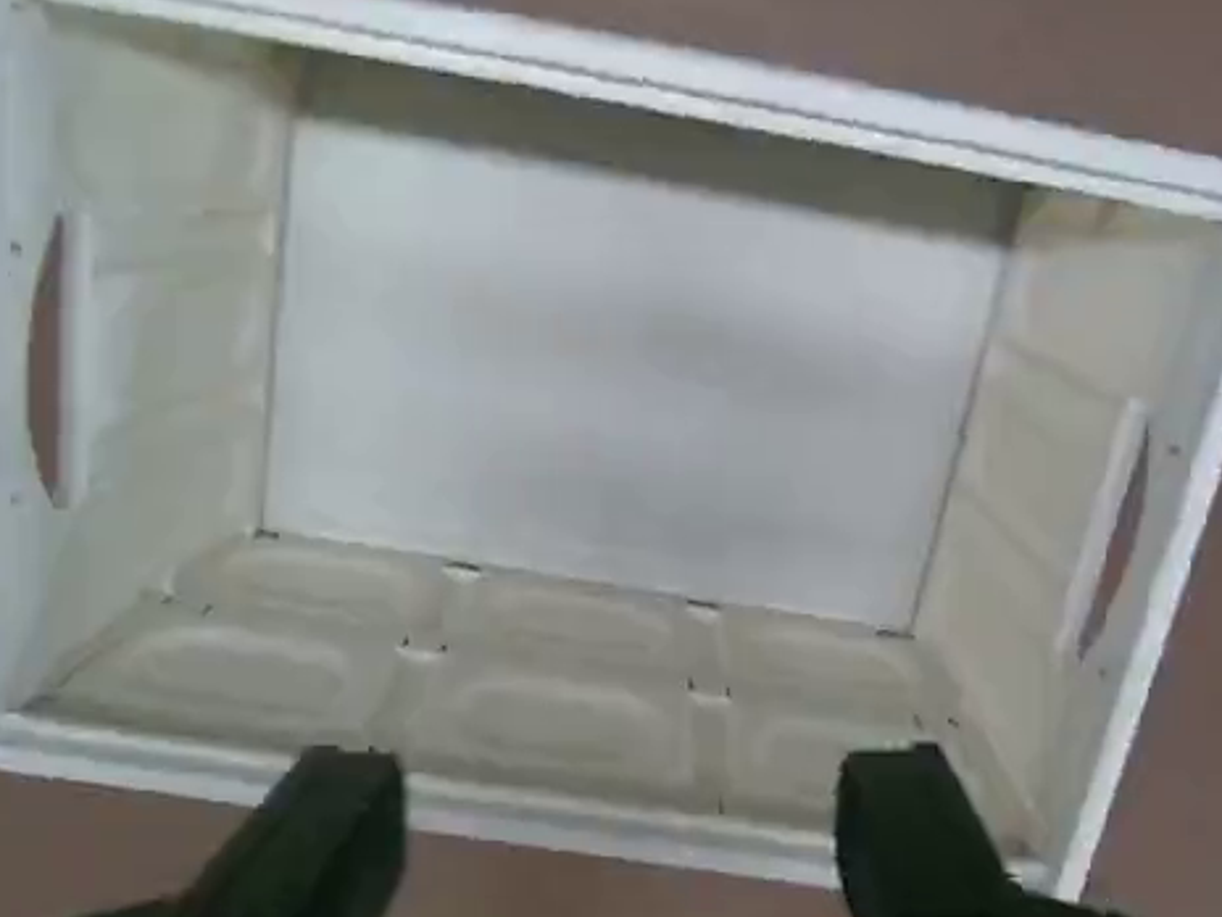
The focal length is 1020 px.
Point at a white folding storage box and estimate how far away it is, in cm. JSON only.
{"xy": [612, 428], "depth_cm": 53.1}
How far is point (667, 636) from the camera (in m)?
0.53
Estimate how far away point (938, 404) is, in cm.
53.1
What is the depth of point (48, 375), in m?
0.52
